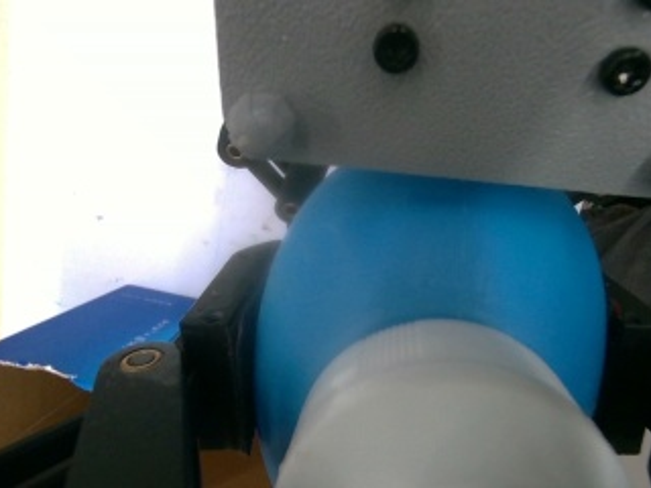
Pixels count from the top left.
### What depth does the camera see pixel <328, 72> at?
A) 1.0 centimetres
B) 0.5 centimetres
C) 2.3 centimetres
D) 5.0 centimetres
D

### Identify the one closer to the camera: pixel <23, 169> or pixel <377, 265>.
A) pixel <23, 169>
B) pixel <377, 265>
B

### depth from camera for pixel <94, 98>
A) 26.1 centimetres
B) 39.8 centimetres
B

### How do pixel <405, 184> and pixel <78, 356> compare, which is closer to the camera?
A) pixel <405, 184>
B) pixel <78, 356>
A

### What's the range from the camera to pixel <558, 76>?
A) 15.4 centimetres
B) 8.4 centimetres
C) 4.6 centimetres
C

